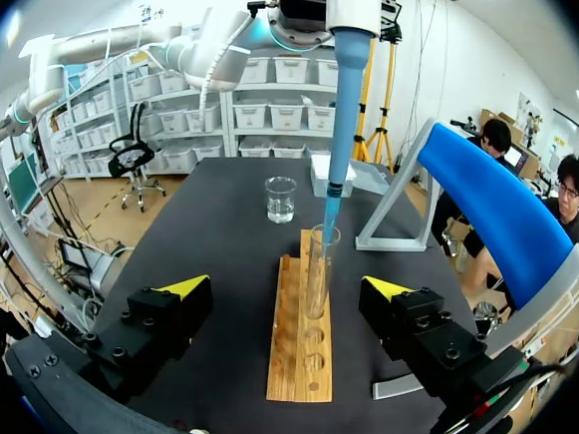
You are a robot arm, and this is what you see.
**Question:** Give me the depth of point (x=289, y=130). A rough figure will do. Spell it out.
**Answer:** One hundred seventy-four centimetres.

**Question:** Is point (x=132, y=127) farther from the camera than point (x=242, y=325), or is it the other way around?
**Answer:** Point (x=132, y=127).

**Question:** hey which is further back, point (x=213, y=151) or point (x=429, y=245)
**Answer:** Point (x=213, y=151).

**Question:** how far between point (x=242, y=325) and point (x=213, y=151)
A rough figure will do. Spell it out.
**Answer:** One hundred ninety-five centimetres.

